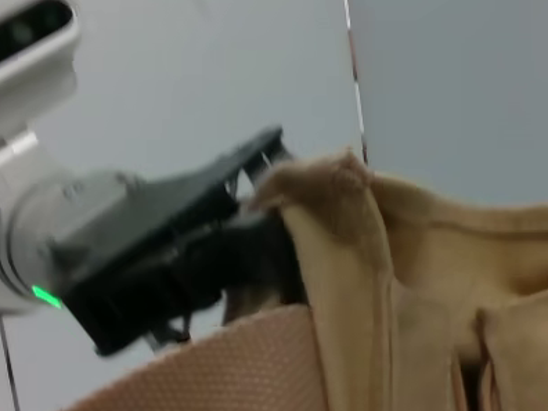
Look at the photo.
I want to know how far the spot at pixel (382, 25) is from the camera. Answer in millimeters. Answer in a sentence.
It's 885 millimetres away.
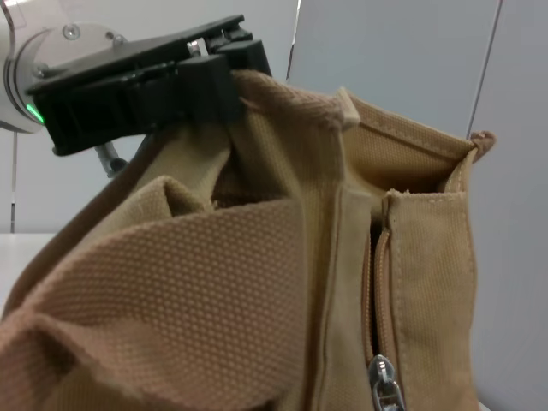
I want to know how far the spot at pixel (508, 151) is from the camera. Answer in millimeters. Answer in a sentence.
It's 534 millimetres away.
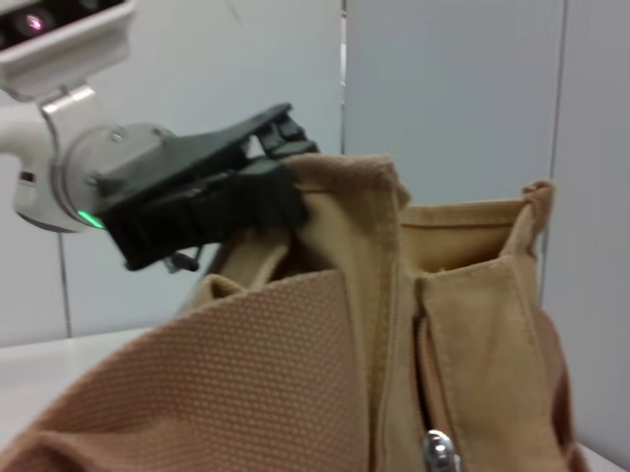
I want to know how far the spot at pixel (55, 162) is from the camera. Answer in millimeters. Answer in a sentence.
It's 314 millimetres away.
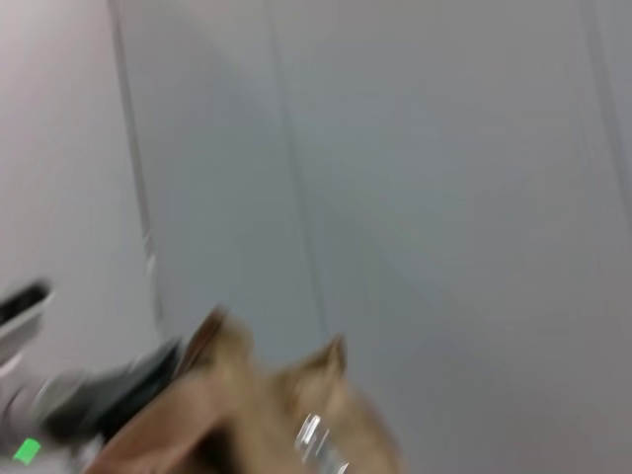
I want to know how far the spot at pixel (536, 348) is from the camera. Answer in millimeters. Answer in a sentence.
It's 640 millimetres away.
